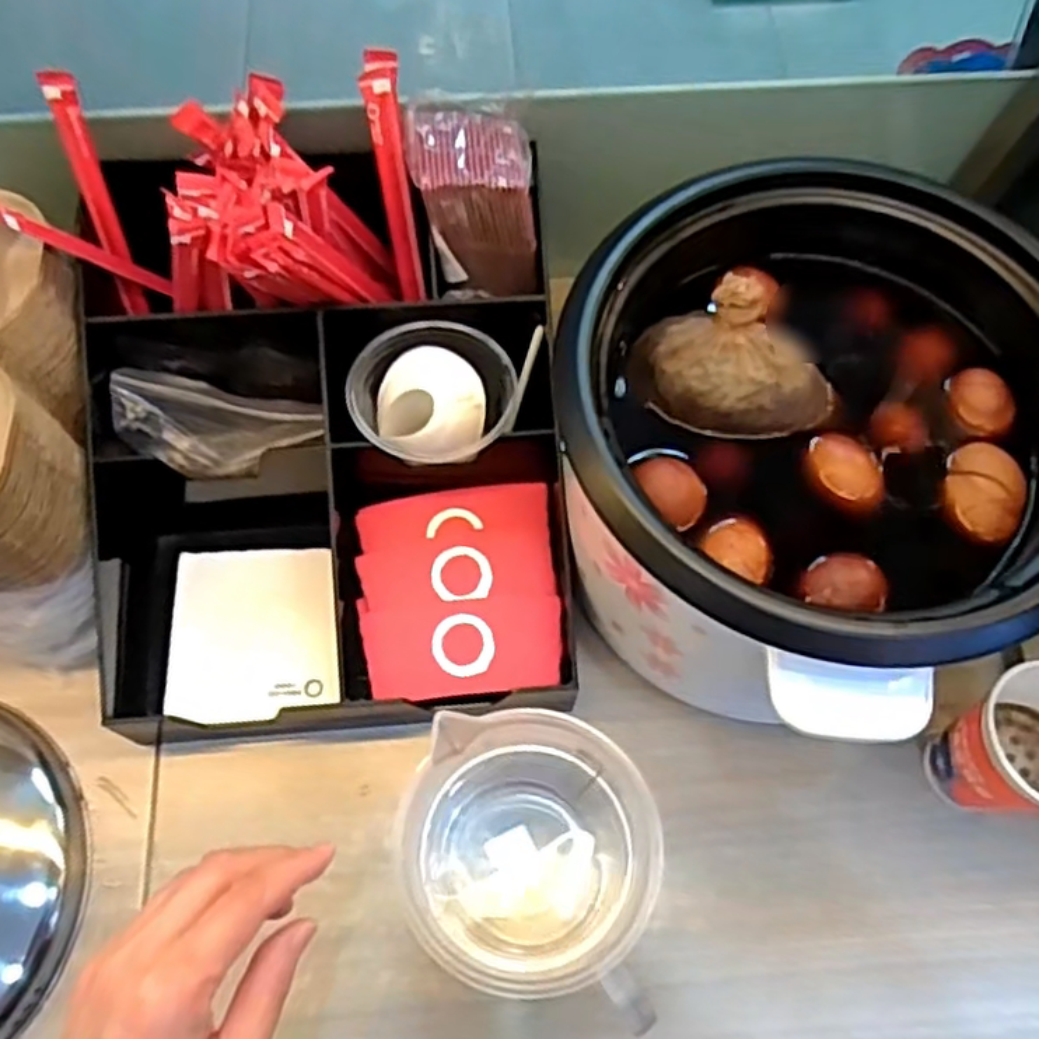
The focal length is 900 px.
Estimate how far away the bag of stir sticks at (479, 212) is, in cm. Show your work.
Opposite edges: (468, 107), (478, 290)
Physical size ≈ 11.1 cm
Size in pixels = √((478 − 468)² + (290 − 107)²) = 183 px
Depth = focal length × physical size ÷ size in pixels = 900 × 11.1 ÷ 183 = 54.6 cm
